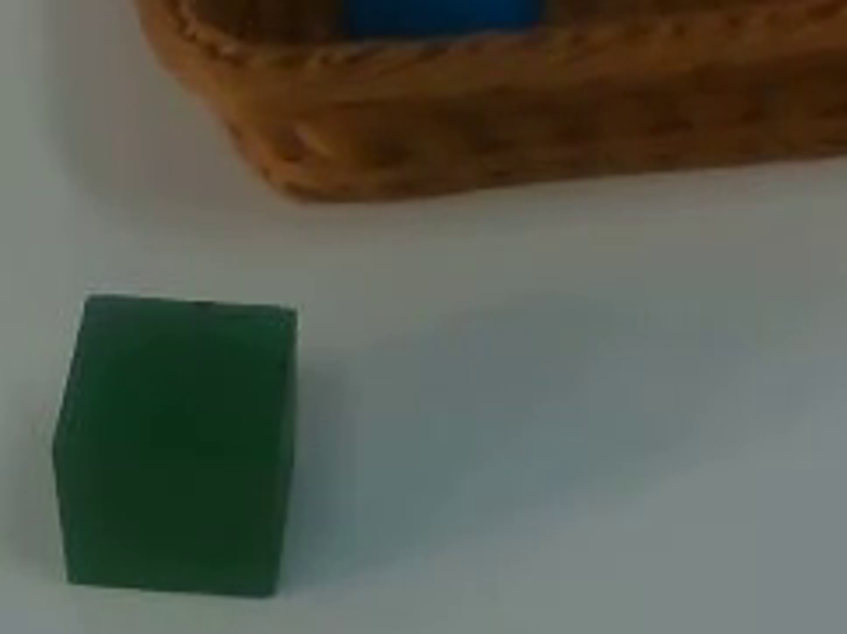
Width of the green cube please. 52 mm.
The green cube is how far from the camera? 470 mm.
